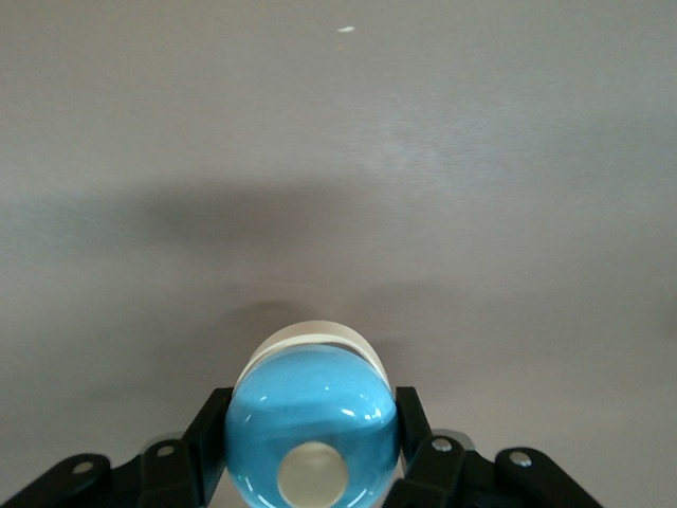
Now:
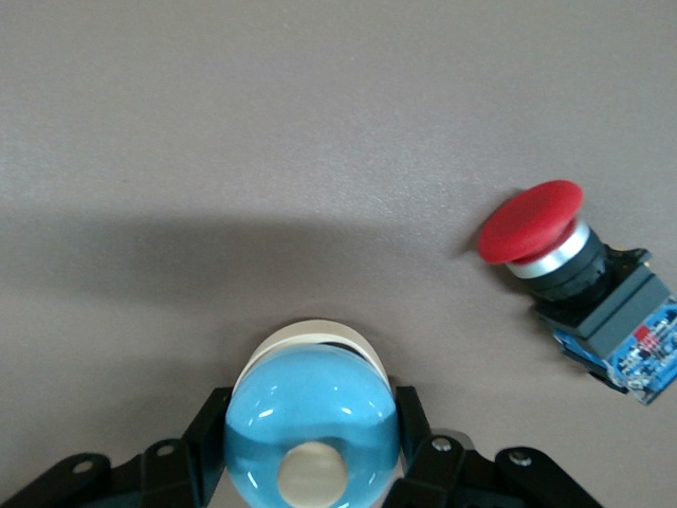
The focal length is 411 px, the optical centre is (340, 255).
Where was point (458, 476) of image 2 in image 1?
on the gripper
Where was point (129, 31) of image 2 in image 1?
[474, 239]
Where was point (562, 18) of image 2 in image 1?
out of view
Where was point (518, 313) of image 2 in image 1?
out of view
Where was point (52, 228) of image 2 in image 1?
[442, 381]
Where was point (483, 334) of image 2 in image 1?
out of view
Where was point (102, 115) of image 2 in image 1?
[464, 300]
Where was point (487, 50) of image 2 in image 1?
out of view
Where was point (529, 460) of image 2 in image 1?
on the gripper
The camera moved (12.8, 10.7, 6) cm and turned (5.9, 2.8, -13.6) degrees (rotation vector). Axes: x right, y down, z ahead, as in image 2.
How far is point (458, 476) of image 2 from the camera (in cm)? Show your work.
In image 1: it moves with the camera, so can't triangulate
Depth by eye ≈ 10.1 cm
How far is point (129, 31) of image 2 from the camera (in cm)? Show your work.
In image 1: (474, 239)
Lens distortion: small
Without the rotation = (474, 239) rotated by (-5.9, -2.8, 13.6) degrees = (448, 310)
Parallax in x = 448 - 129 = 319 px
Pixels from centre = 448 - 340 = 108 px
Depth = (focal length * move right - pixels from centre * move ahead) / parallax = (411 * 12.8 - 108 * 6) / 319 = (5260.8 - 648) / 319 = 4612.8 / 319 = 14.5 cm
